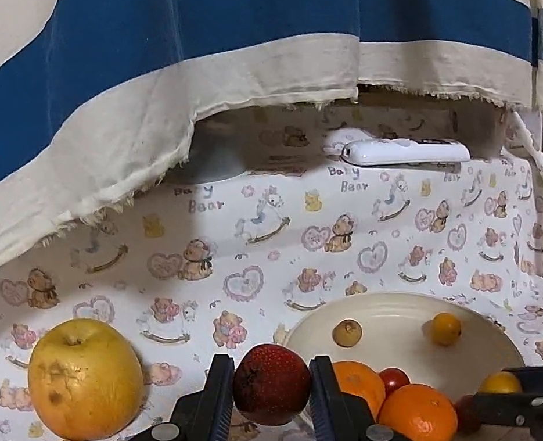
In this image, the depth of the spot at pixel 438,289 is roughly 37.5 cm.
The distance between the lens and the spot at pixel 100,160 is 14.5 cm.
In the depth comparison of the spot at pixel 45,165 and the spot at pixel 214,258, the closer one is the spot at pixel 45,165.
